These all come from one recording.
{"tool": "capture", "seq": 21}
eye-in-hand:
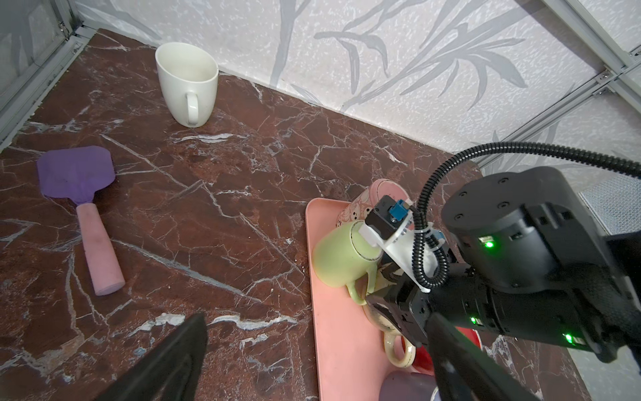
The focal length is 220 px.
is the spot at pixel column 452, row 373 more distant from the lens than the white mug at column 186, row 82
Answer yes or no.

No.

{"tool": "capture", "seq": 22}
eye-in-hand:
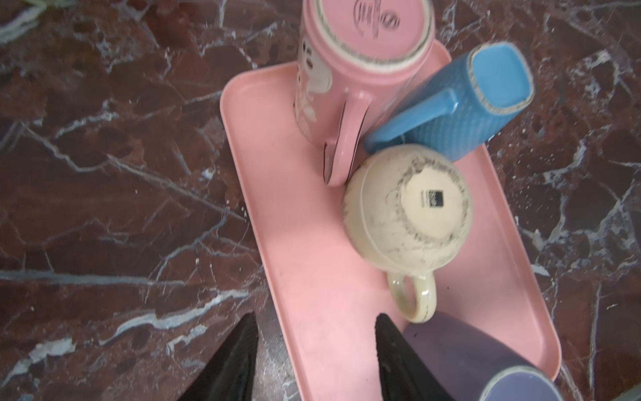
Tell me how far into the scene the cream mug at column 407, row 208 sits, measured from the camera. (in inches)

5.9

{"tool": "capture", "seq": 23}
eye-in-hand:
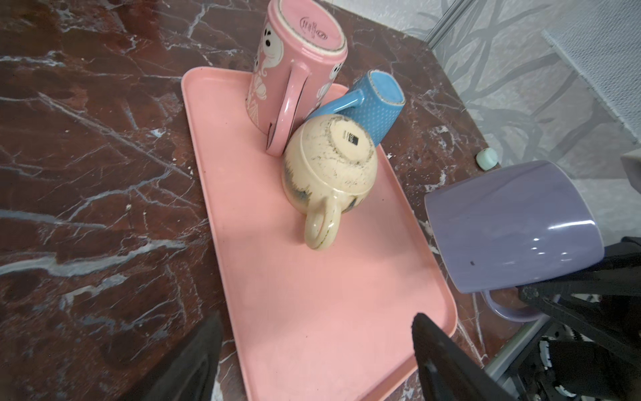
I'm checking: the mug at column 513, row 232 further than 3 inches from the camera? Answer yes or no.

Yes.

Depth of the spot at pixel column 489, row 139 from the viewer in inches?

25.7

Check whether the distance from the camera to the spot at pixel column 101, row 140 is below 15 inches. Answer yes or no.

Yes.

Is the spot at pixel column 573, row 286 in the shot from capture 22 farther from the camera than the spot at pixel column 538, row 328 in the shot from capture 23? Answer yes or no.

No.

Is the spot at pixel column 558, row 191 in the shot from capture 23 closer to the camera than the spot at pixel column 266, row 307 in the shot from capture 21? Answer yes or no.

Yes.

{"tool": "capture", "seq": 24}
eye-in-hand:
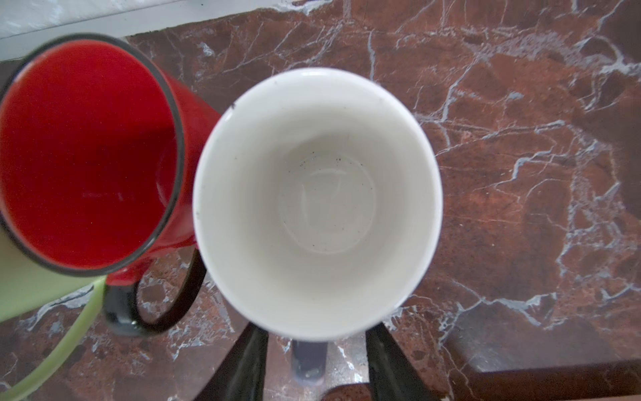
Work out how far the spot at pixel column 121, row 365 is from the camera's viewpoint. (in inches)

7.1

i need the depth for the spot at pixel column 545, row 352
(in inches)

5.8

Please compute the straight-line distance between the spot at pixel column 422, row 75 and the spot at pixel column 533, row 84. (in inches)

2.8

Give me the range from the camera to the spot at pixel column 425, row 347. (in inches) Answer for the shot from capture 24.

6.1

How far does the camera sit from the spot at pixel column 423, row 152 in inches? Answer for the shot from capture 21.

28.2

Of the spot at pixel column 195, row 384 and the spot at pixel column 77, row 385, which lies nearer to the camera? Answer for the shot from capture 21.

spot at pixel column 195, row 384

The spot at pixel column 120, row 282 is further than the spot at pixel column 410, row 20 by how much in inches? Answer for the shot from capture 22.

2.4

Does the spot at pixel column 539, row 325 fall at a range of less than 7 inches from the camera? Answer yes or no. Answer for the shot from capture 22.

No.

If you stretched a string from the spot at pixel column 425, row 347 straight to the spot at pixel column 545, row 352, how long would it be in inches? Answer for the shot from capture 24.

3.0

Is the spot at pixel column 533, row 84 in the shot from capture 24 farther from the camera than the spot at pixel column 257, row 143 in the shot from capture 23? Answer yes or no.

No.

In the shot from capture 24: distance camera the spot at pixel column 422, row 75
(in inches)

6.1

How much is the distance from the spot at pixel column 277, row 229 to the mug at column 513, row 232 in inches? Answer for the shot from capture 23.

7.9

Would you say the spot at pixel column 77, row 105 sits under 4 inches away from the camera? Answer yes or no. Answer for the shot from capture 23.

No.

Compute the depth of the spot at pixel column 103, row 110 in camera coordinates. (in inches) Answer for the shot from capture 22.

8.6

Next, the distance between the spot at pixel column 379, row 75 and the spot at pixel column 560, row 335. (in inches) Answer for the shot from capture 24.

8.0

